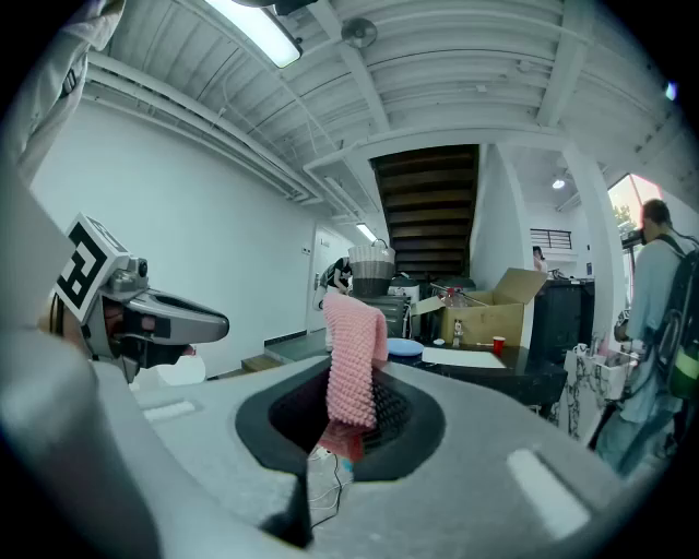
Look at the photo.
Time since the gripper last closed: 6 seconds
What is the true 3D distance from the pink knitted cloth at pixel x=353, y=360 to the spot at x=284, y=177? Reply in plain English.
Somewhere around 2.37m.
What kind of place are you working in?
An indoor room with white walls
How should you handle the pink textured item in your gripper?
Grip it gently but securely
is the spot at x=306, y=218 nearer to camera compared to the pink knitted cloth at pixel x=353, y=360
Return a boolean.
False
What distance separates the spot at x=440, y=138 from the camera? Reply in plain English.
Roughly 1.18m.
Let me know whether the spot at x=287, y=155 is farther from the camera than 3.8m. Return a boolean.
False
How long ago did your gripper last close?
6 seconds
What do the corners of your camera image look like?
Dark, from the fisheye lens
